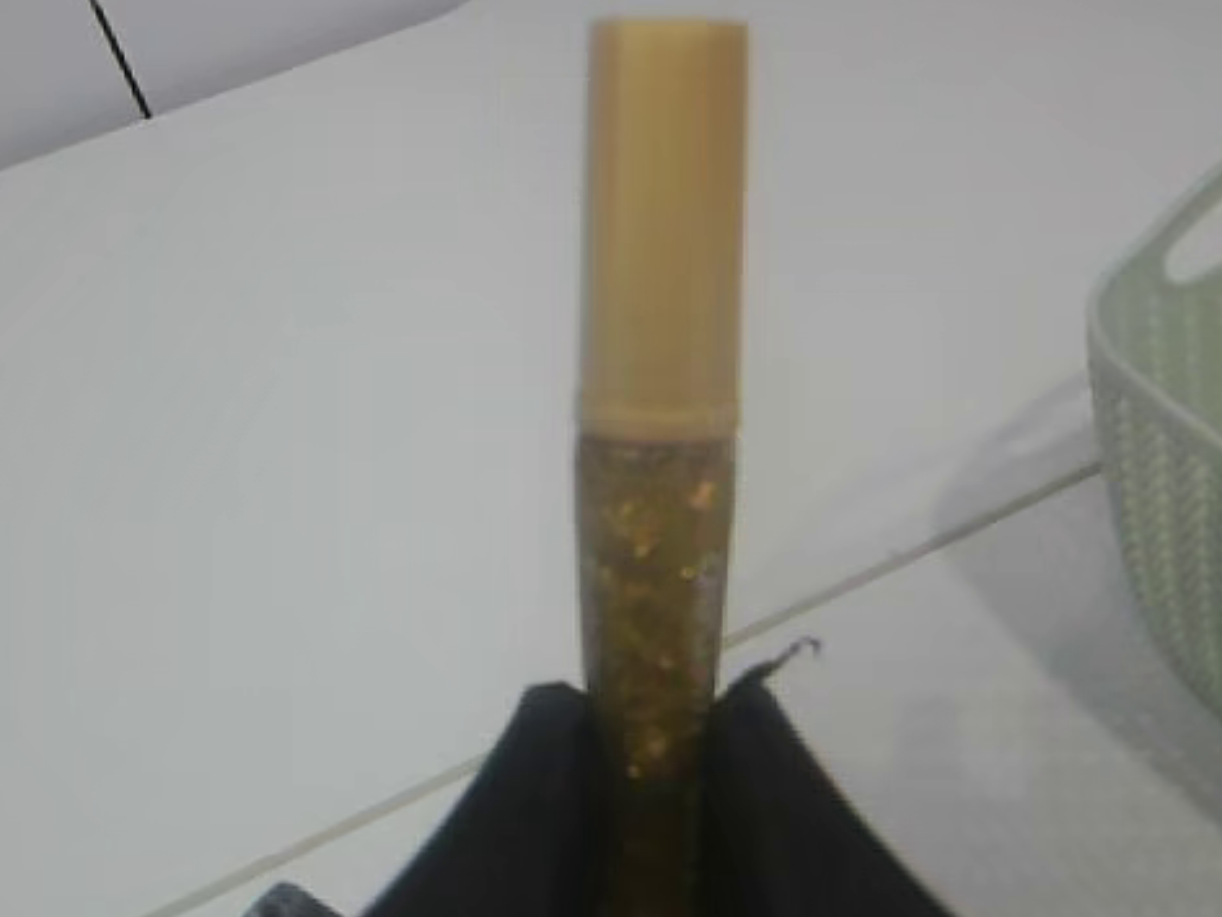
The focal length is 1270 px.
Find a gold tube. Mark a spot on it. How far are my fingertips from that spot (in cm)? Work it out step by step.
Where the fingertips would meet: pixel (648, 774), depth ≈ 12.0 cm
Gold tube: pixel (666, 79), depth ≈ 9.4 cm
Ahead = object depth - fingertip depth = 9.4 - 12.0 = -2.6 cm
Right of the fingertips ≈ 0.1 cm
Down from the fingertips ≈ -5.8 cm
Distance = √(ahead² + right² + down²) = √((-2.6)² + 0.1² + (-5.8)²) = 6.4 cm
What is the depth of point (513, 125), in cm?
62.7
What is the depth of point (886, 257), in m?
0.461
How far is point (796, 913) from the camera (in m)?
0.080
